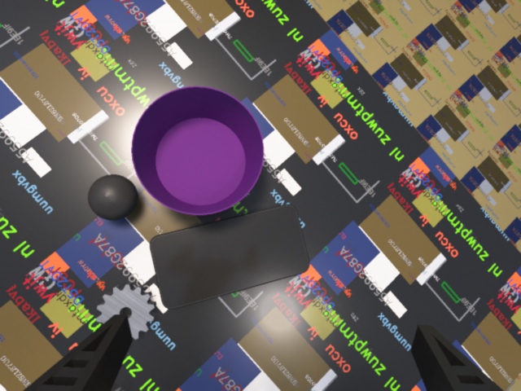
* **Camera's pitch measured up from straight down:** 10°
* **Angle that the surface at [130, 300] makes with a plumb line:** 90°
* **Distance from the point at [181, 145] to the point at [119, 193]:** 8 cm
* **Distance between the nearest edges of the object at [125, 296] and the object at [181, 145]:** 9 cm
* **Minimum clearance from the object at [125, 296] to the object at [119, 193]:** 6 cm
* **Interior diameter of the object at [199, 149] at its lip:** 11 cm
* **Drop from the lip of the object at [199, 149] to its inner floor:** 5 cm
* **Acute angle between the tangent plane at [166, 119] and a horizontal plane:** 77°
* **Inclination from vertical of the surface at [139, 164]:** 9°
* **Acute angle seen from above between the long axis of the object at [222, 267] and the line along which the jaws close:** 15°
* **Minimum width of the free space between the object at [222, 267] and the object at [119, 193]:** 3 cm
